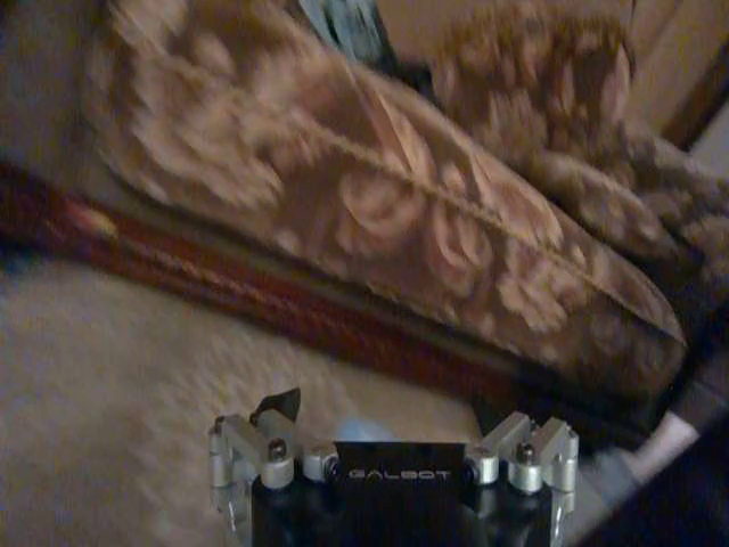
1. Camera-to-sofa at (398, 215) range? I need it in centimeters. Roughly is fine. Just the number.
60
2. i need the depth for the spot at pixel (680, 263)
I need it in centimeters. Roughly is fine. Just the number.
100
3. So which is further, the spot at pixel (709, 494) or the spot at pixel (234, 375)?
spot at pixel (234, 375)
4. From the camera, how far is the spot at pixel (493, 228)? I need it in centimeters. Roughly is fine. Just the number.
66
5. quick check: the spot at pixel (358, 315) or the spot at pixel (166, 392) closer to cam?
spot at pixel (166, 392)
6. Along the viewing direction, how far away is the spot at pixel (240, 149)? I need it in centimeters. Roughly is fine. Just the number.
51
